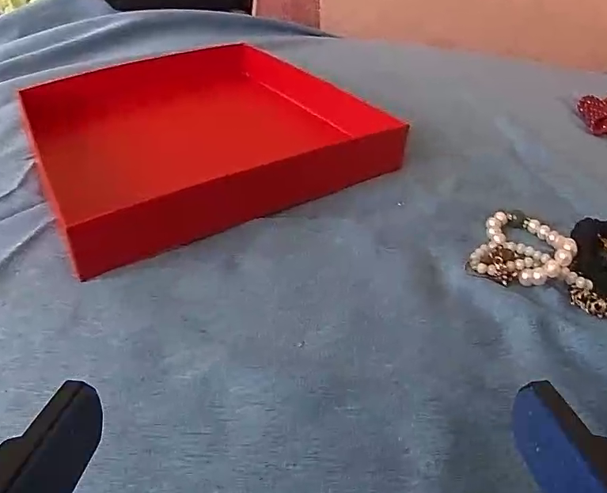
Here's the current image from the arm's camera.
Measure the surface at (100,200) to the surface at (468,426), straight line. A rough figure will do. Answer: About 0.25 m.
which is deeper the surface at (207,123) or the surface at (100,200) Answer: It would be the surface at (207,123).
Given the surface at (245,237) and the surface at (422,3), return the one closer to the camera. Answer: The surface at (245,237) is closer.
Is the camera closer to the surface at (468,426) than to the surface at (564,190)? (yes/no) Answer: yes
